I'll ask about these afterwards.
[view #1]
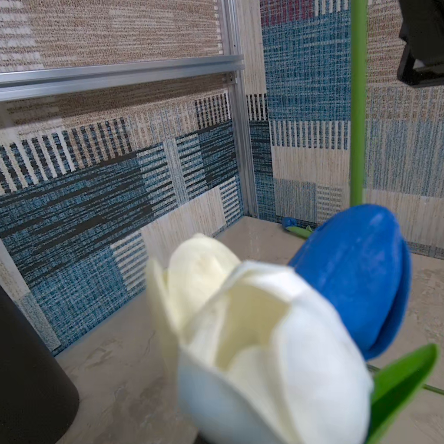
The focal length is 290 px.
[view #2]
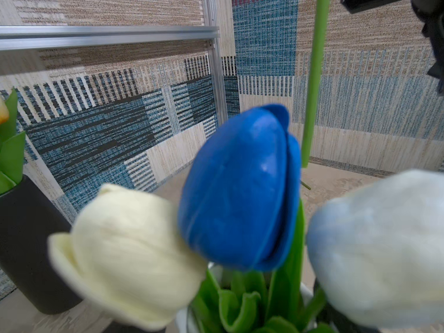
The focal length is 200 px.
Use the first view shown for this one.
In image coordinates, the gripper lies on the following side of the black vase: right.
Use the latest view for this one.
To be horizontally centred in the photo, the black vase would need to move right.
